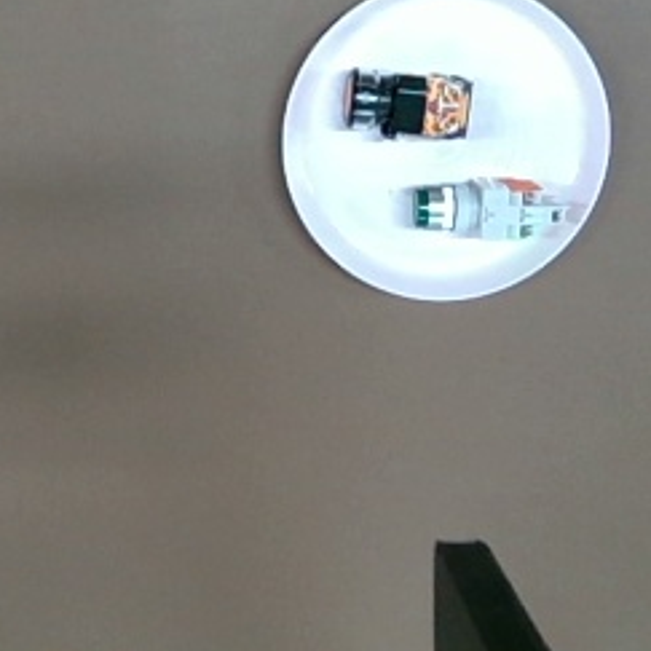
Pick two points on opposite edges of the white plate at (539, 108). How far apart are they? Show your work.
True span ≈ 18.6 cm
Opposite edges: (282, 139), (609, 139)
Span in pixels = 609 − 282 = 327 px
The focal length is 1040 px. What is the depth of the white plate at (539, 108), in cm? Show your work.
Distance from the camera = focal length × true span ÷ span in pixels = 1040 × 18.6 ÷ 327 = 59.2 cm
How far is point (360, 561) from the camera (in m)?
0.649
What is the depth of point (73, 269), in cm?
62.9
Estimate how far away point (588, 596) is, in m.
0.645
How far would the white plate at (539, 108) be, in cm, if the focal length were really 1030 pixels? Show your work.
Distance from the camera = focal length × true span ÷ span in pixels = 1030 × 18.6 ÷ 327 = 58.6 cm
